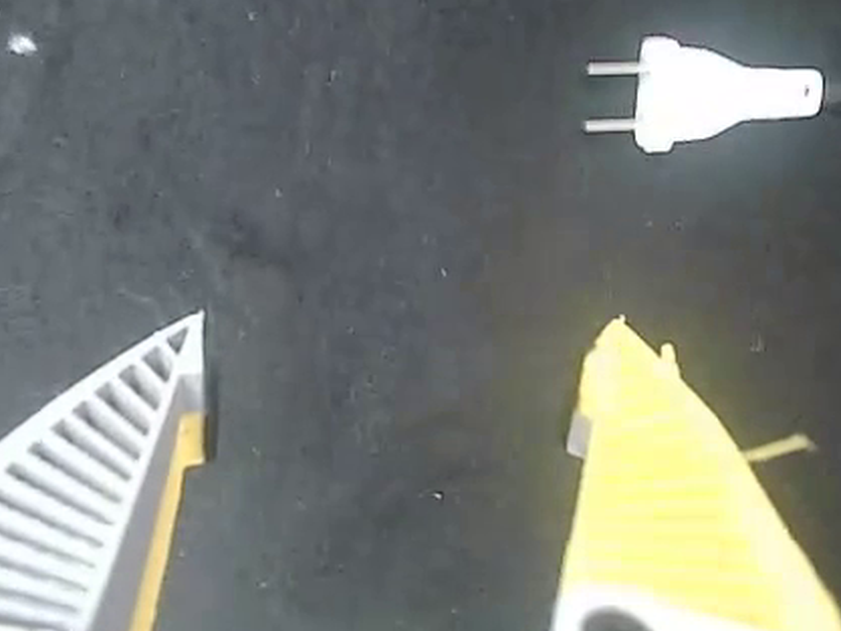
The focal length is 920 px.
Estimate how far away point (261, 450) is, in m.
0.23
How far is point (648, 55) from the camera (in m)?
0.20
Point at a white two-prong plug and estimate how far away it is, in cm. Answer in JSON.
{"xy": [690, 91], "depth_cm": 20.4}
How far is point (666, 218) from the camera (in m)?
0.21
